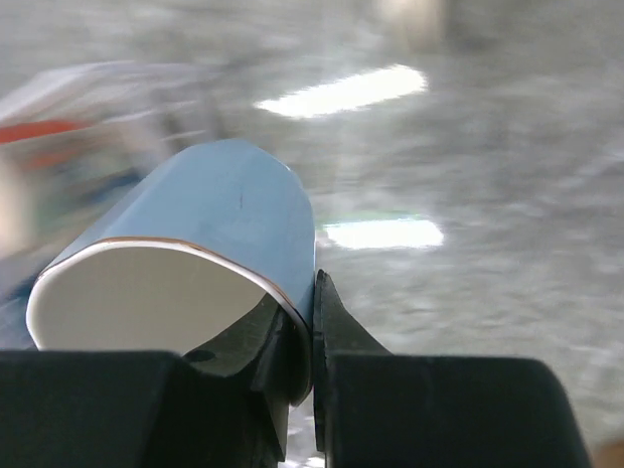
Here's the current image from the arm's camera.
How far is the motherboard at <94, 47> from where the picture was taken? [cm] Not in frame
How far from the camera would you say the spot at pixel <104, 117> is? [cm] About 44.2 centimeters
